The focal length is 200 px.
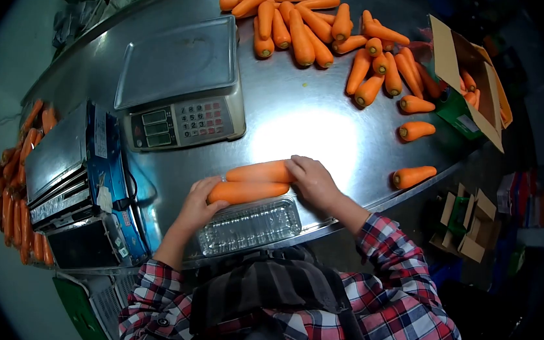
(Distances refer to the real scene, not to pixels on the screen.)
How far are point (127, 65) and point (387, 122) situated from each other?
0.765 meters

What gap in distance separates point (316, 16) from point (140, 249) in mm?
851

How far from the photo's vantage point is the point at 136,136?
43.5 centimetres

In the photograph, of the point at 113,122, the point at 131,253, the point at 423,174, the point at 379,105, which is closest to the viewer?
the point at 131,253

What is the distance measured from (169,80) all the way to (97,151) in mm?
252

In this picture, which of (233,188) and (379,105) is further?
(379,105)

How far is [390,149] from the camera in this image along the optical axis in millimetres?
520

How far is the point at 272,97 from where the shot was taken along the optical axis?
514 mm

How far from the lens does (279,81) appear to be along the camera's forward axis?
1.712ft

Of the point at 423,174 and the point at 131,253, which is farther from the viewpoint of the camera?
the point at 423,174

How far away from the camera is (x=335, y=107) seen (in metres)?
0.517

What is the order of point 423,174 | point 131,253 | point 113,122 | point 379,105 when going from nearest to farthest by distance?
point 131,253 → point 113,122 → point 423,174 → point 379,105

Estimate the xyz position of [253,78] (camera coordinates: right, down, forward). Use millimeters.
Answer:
(-51, -255, 521)

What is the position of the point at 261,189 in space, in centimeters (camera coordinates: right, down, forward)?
(-2.3, 4.3, 44.3)

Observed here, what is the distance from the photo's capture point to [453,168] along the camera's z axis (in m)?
0.485

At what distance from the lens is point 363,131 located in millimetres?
514

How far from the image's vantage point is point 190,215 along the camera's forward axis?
36.2cm

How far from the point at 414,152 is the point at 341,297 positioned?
1.880 feet

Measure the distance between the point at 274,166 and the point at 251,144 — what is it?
0.094m

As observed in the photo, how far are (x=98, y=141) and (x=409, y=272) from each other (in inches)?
27.29

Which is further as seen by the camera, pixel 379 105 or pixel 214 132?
pixel 379 105

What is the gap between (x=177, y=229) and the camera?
1.127 feet

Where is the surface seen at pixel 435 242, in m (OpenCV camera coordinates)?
(1.187, 0.541, 1.015)
